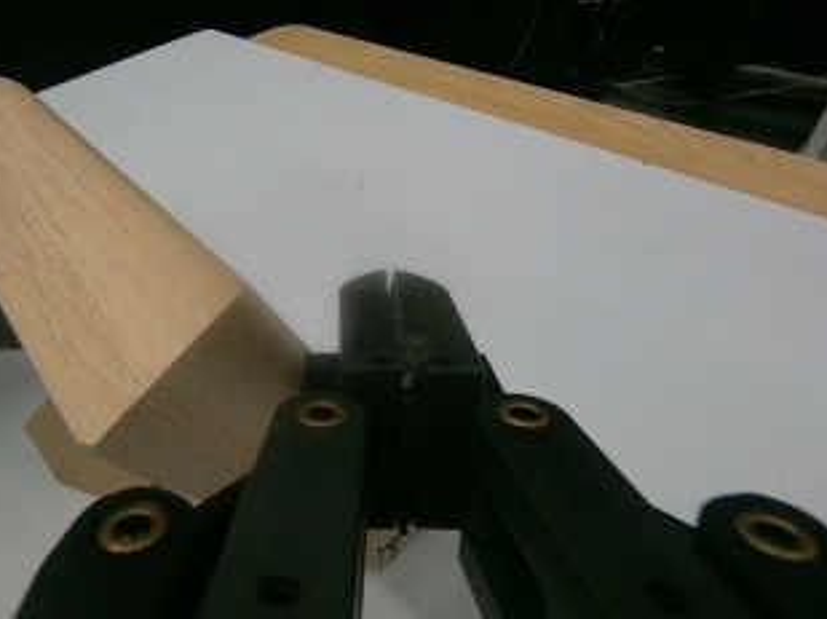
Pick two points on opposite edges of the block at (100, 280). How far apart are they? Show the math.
True size ≈ 2.9 cm
Edges: (28, 353), (168, 213)
Apparent size = sqrt((168 - 28)^2 + (353 - 213)^2) = 198 px
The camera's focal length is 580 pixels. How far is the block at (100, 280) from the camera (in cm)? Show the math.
Distance from the camera = focal length * true size / apparent size = 580 * 2.9 / 198 = 8.5 cm
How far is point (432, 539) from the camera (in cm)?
17.2
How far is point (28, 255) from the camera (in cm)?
9.6
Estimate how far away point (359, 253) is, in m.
0.274
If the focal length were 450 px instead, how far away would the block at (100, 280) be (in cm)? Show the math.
Distance from the camera = focal length * true size / apparent size = 450 * 2.9 / 198 = 6.6 cm
